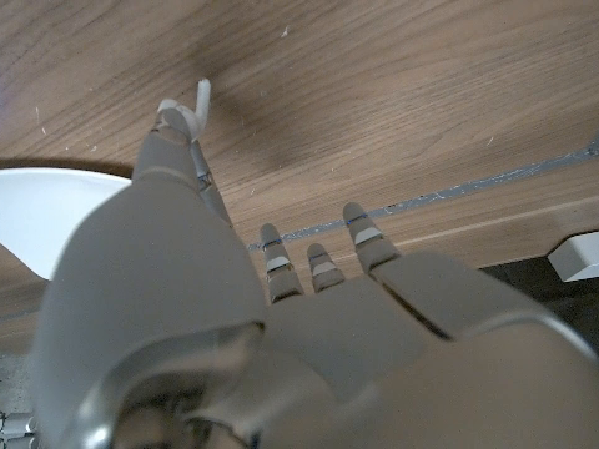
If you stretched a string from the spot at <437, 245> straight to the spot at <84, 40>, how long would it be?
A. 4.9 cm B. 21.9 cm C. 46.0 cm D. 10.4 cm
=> C.
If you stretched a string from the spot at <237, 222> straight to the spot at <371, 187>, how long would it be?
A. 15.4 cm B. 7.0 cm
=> A.
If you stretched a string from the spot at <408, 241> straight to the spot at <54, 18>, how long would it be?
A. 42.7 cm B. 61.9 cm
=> A.
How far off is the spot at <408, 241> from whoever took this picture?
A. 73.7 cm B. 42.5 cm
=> B.
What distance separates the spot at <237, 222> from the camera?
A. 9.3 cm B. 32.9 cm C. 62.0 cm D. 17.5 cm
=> B.
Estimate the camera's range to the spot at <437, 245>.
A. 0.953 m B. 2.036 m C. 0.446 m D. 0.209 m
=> C.
